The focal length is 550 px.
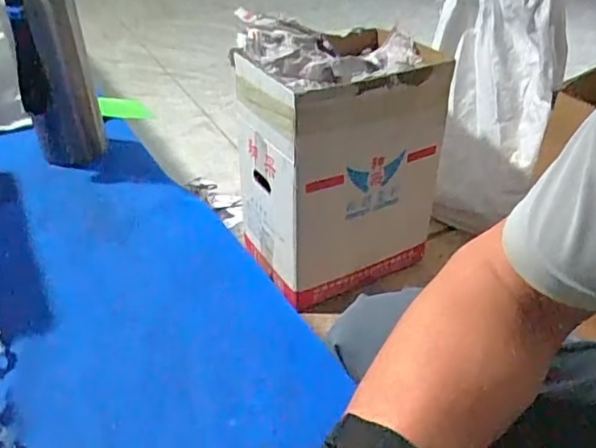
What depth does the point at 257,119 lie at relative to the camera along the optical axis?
3.745 ft

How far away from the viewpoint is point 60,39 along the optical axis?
59.5 centimetres

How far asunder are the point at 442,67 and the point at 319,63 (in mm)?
285

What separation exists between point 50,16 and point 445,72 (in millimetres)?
814

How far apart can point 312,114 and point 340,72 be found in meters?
0.319

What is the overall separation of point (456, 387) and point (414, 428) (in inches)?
1.49

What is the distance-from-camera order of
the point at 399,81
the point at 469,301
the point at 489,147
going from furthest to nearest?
the point at 489,147
the point at 399,81
the point at 469,301

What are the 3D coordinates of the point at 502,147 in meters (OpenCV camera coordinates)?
(0.535, -0.201, 1.448)

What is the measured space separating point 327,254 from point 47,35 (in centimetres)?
82.9

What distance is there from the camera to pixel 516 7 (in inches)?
54.86

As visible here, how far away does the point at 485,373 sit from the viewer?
31.2cm

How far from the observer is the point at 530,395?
0.336 m

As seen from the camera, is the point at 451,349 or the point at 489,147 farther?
the point at 489,147

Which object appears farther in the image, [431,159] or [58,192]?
[431,159]

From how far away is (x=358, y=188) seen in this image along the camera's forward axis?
1215 mm

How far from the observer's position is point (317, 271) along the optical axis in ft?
4.259

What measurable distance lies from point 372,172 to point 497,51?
0.531 m

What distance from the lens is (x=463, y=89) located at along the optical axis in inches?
57.30

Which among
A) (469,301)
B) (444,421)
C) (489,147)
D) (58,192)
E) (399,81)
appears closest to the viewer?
(444,421)

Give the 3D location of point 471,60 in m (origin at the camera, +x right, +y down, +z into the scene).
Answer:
(0.447, -0.420, 1.426)

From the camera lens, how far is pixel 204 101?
9.039 feet

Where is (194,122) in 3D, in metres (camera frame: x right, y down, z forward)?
(-0.481, -0.469, 2.573)

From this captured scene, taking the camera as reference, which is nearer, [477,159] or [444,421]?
[444,421]
